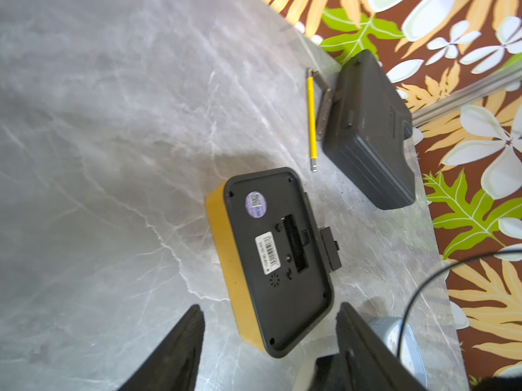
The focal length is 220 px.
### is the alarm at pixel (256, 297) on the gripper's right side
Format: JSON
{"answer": false}

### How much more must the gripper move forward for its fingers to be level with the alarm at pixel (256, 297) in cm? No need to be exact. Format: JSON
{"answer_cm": 6}

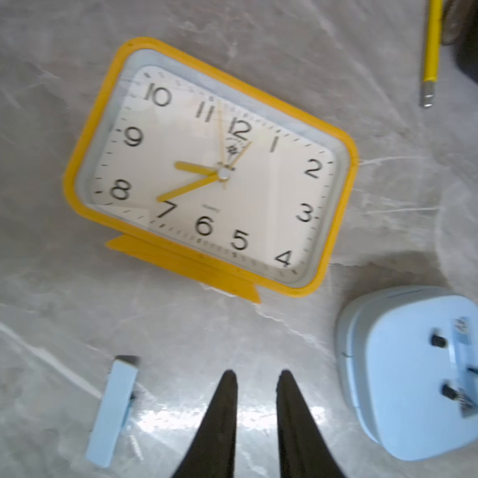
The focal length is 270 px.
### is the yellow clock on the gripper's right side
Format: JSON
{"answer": false}

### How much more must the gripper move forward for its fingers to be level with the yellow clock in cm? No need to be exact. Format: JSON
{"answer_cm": 10}

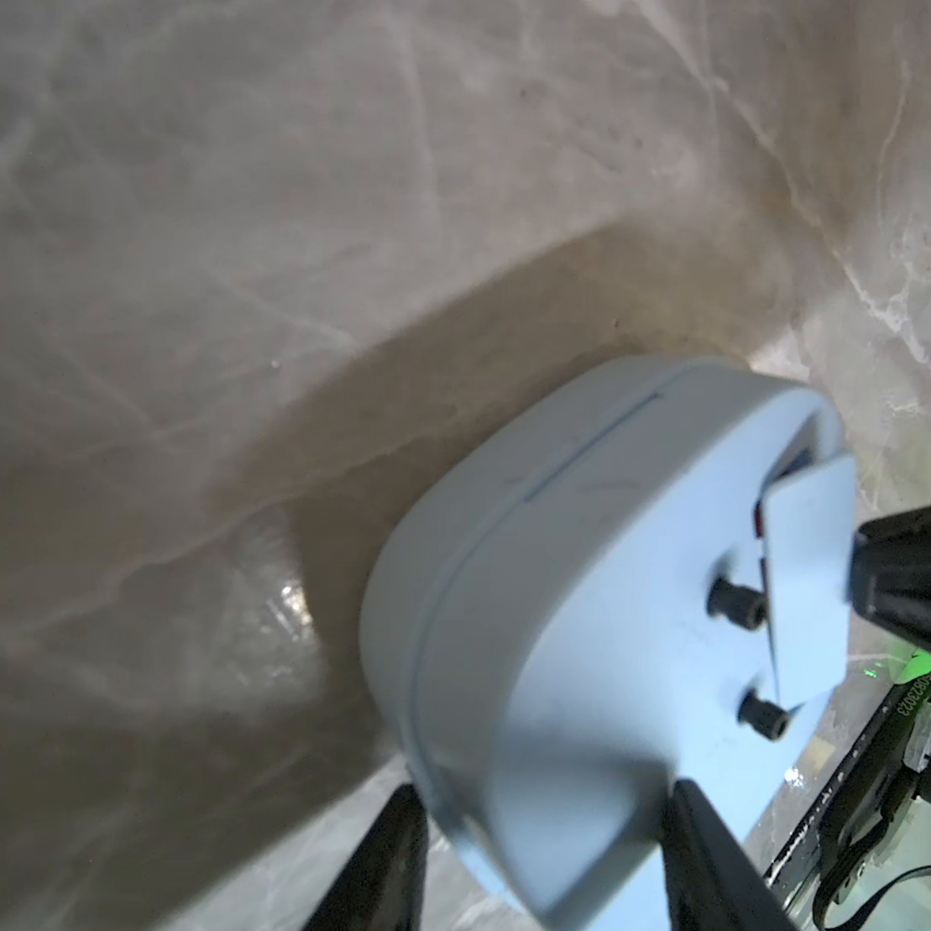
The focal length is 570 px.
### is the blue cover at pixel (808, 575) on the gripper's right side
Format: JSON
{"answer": true}

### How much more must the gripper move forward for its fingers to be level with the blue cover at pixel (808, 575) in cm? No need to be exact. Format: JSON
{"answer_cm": 2}

